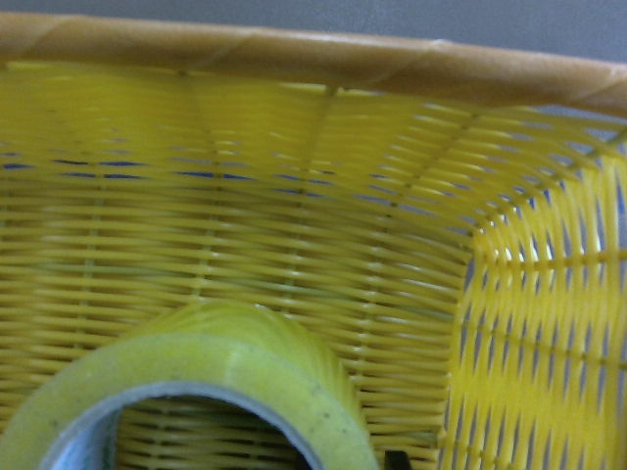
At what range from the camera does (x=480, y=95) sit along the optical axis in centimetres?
11.4

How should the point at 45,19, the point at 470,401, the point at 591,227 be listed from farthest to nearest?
the point at 470,401 > the point at 591,227 > the point at 45,19

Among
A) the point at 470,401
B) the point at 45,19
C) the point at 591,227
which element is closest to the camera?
the point at 45,19

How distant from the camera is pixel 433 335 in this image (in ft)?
0.544

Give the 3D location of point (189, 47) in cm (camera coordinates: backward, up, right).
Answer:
(-10.9, 4.5, -3.0)

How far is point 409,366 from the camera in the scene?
0.542 feet

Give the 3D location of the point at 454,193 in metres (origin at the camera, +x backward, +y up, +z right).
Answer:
(-0.152, 0.013, 0.047)

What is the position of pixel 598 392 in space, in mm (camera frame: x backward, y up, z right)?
(-122, -43, 76)

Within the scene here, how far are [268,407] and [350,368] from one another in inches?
2.29

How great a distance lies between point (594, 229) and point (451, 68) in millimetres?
63

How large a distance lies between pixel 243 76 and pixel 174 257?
0.258ft

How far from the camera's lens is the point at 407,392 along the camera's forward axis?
0.165 m

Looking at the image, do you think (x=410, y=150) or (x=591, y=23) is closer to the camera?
(x=410, y=150)

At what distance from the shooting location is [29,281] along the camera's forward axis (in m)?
0.166

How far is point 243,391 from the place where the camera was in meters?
0.112

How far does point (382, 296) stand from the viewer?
0.542 ft

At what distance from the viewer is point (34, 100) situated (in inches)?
5.00

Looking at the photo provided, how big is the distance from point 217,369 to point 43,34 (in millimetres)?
91

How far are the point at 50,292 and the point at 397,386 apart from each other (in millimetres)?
131

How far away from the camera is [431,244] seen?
165 millimetres

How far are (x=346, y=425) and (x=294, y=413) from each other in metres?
0.014

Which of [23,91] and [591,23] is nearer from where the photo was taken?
[23,91]
